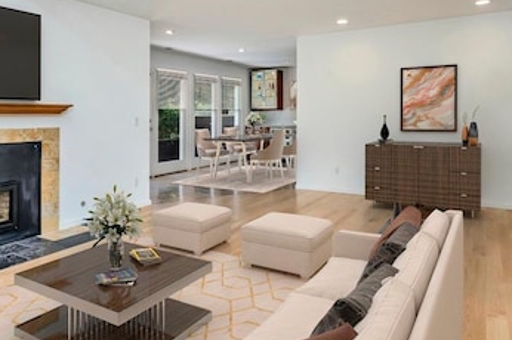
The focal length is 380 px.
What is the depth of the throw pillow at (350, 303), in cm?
121.1
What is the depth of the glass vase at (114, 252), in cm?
227.7
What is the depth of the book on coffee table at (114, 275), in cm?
209.6
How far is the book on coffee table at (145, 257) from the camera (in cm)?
239.1
